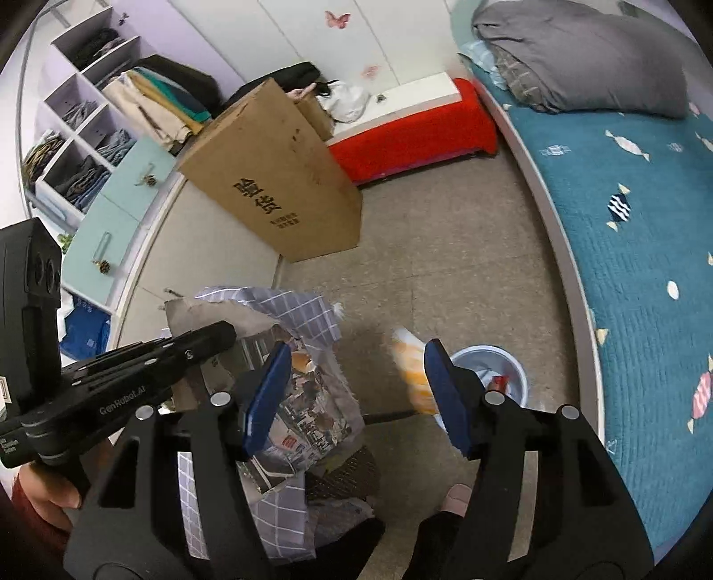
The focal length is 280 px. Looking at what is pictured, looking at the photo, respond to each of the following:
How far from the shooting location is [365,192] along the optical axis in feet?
4.906

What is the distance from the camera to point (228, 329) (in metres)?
0.155

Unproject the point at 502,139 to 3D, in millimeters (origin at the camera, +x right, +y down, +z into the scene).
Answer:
(781, -731, 1204)

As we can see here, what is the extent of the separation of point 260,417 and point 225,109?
1456mm

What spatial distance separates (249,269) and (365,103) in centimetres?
102.0

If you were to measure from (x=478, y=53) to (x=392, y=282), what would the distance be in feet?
3.778

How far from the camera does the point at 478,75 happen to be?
914mm

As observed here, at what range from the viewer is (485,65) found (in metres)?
0.850

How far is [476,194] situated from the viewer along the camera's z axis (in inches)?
45.21

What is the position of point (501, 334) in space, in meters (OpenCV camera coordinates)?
(0.494, 0.206, 0.838)

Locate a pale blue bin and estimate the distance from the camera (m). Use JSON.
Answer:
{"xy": [490, 370], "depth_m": 0.749}

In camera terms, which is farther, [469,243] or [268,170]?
[469,243]

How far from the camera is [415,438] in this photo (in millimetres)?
803

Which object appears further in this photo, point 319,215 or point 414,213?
point 414,213

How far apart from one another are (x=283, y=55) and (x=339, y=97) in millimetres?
427

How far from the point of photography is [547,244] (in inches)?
34.76

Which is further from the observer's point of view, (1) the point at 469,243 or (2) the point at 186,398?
(1) the point at 469,243

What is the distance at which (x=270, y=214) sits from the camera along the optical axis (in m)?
1.162
